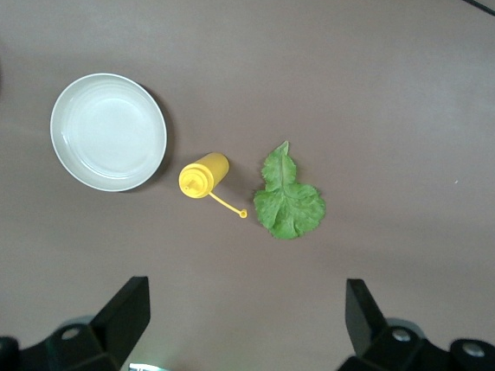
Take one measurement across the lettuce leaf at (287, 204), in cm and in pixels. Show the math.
True size ≈ 13.9 cm
Edges: (264, 166), (305, 232)
Apparent size = √((305 − 264)² + (232 − 166)²) = 78 px
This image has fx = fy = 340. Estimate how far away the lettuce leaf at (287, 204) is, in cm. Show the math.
Depth = focal length × true size / apparent size = 340 × 13.9 / 78 = 60.6 cm
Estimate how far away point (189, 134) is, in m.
0.578
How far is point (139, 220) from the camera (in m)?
0.608
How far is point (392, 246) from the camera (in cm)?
60.0
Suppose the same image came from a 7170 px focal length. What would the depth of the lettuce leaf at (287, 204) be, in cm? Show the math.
Depth = focal length × true size / apparent size = 7170 × 13.9 / 78 = 1277.7 cm
